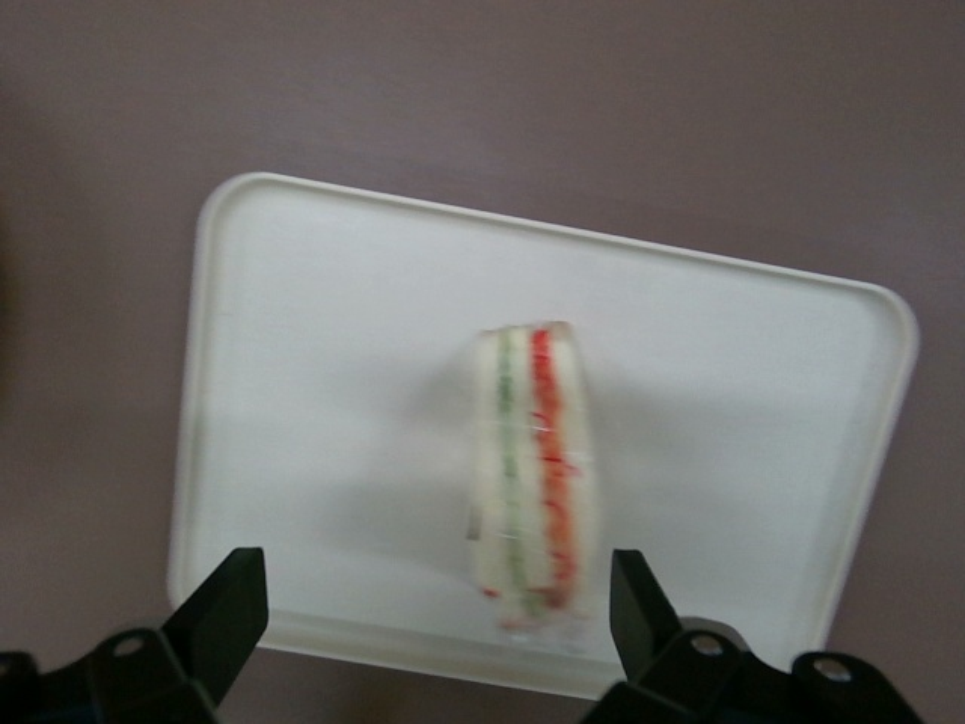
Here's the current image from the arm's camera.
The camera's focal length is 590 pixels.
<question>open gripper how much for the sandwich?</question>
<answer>about 5.7cm</answer>
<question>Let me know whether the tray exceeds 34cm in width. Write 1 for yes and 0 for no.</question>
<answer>0</answer>
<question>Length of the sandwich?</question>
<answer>about 14.9cm</answer>
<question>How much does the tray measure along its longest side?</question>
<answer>about 39.4cm</answer>
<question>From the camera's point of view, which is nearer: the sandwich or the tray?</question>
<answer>the sandwich</answer>
